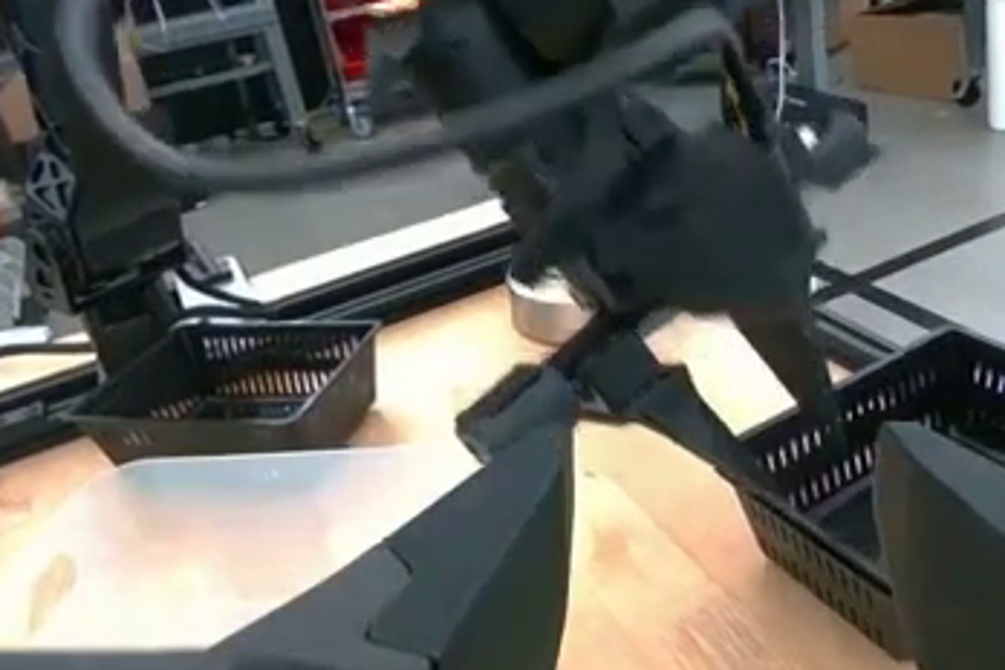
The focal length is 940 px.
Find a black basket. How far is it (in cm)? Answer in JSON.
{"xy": [238, 385], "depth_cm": 63.1}
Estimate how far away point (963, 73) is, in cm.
336.1
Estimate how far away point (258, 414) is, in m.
0.60
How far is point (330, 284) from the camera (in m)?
0.72
